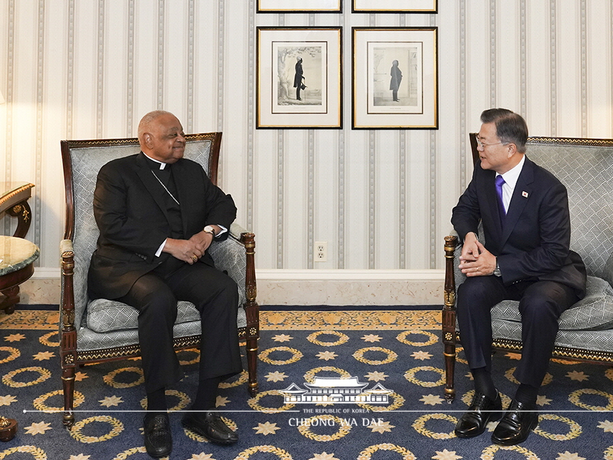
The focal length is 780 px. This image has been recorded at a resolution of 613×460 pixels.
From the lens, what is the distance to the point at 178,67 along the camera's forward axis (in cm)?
501

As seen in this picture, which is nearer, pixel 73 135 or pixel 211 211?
pixel 211 211

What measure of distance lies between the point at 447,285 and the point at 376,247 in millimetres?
1555

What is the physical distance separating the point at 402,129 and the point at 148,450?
2.71m

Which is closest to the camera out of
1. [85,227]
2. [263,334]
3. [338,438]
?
[338,438]

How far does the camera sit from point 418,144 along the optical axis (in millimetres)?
5006

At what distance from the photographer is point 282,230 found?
5.13 meters

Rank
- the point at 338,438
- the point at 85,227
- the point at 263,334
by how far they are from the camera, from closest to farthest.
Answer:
the point at 338,438
the point at 85,227
the point at 263,334

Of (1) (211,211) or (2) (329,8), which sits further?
(2) (329,8)

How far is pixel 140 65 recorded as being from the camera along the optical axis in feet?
16.5

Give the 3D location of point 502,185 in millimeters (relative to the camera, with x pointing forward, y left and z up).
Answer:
(3690, -938, 212)

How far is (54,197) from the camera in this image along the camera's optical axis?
203 inches

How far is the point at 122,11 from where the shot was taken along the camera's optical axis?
4985 millimetres

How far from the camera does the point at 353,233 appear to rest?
512 cm

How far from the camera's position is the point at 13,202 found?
4.70m

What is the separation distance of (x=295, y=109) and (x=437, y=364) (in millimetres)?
1894

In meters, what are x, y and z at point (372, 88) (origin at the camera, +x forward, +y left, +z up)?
(4.96, -0.42, 0.91)

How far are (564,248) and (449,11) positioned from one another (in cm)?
206

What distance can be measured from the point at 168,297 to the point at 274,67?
2.08 metres

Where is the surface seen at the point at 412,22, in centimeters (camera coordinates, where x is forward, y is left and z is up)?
(491, -67, 131)

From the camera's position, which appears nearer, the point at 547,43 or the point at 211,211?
the point at 211,211

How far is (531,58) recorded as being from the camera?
16.1ft

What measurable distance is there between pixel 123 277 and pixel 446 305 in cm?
148
